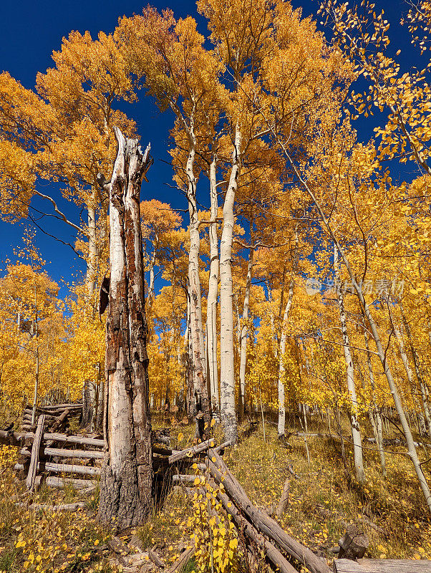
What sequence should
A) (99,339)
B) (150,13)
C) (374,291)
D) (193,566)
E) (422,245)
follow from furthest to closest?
(150,13) > (99,339) > (374,291) > (422,245) > (193,566)

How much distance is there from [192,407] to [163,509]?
12.3 ft

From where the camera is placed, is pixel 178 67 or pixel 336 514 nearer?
pixel 336 514

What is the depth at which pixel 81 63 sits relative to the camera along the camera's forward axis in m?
10.5

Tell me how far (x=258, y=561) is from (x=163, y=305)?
2002 cm

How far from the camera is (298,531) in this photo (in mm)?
3629

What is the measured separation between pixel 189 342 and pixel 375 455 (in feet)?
30.0

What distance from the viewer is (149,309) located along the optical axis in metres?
12.8

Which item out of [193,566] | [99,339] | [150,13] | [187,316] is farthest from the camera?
[187,316]

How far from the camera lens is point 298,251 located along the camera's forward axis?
9.84 metres

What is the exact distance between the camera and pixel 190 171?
7820mm

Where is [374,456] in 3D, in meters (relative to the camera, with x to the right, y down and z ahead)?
(5.74, 6.13, 8.56)

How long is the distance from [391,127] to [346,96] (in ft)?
1.88

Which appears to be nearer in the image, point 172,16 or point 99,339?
point 99,339

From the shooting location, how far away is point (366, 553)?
321cm

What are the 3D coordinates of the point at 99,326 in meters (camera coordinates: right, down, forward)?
(-3.53, 1.24, 7.25)

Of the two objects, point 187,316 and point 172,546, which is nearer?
point 172,546

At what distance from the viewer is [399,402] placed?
2223mm

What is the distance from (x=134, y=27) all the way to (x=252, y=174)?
6.44 metres

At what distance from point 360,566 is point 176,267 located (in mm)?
15009

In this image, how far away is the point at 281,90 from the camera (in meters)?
4.35

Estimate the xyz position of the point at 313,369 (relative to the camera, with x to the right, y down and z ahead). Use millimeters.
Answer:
(3168, 2661, 7641)

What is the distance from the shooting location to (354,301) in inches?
530
